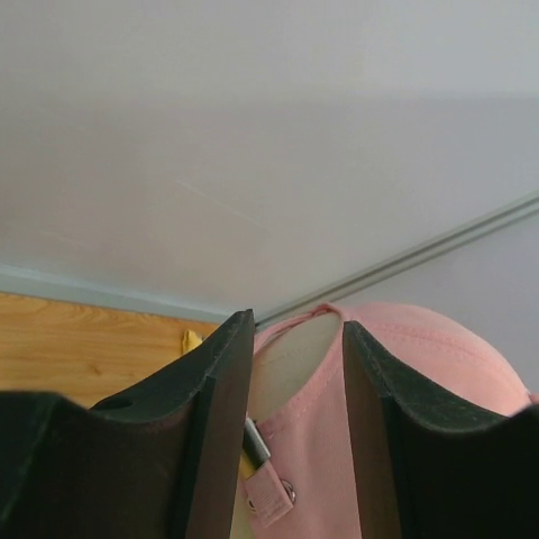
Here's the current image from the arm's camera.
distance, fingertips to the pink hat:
6.6 cm
